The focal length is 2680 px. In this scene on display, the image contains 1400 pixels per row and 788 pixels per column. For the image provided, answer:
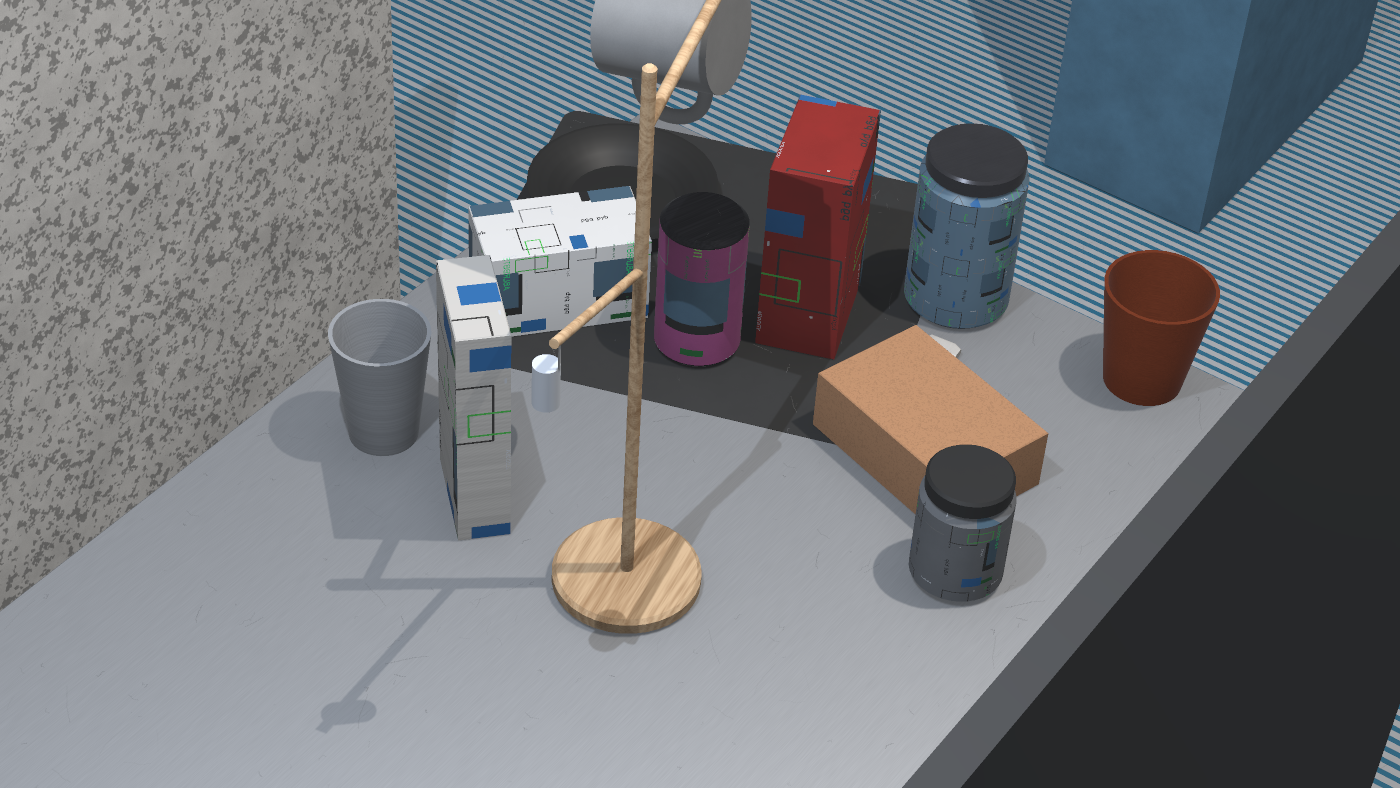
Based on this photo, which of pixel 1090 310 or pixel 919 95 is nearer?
pixel 1090 310

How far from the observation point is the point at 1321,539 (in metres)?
1.57

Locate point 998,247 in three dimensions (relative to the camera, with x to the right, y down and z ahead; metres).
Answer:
(0.225, -0.110, 2.014)

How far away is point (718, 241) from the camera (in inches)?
76.43

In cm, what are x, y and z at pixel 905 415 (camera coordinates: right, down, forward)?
(14.7, 1.5, 191.6)

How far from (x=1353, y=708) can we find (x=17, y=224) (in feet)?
3.56

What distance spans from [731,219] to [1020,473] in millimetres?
280

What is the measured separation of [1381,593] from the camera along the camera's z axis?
183.0cm

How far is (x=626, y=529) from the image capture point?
1.81m

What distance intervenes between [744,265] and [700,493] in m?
0.18

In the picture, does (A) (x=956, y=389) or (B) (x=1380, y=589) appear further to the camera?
(A) (x=956, y=389)

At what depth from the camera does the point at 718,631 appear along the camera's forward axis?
1823 mm

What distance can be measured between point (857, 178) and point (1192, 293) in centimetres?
27.7

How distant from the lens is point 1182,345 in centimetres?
196.5

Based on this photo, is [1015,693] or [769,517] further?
[769,517]

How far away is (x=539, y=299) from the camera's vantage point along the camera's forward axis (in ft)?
6.62

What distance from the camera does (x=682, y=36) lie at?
165.0cm

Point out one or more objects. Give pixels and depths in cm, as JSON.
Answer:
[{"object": "cap", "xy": [546, 383], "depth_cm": 157.7}]
